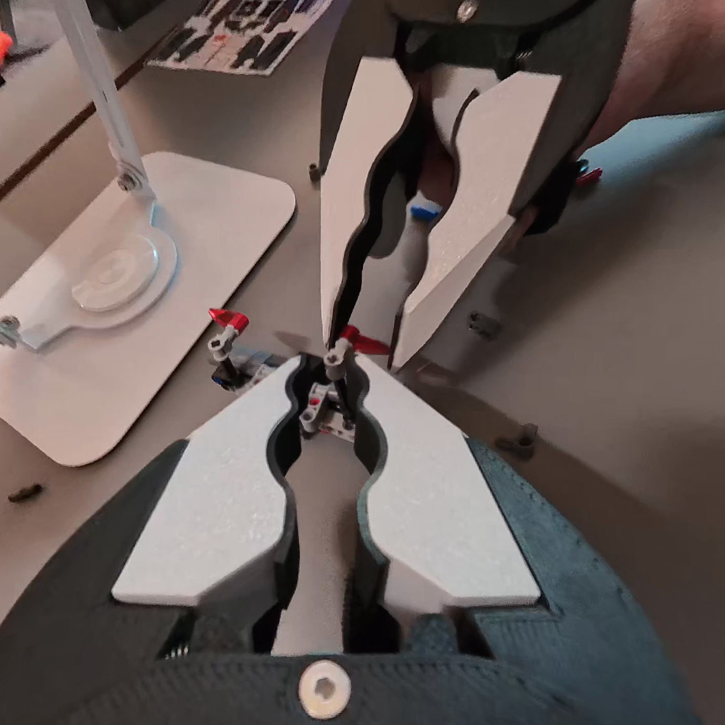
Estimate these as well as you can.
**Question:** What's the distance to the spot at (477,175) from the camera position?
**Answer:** That's 14.6 cm.

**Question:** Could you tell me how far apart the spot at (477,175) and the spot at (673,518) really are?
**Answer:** I get 14.7 cm.

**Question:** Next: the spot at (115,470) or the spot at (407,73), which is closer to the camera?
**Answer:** That would be the spot at (407,73).

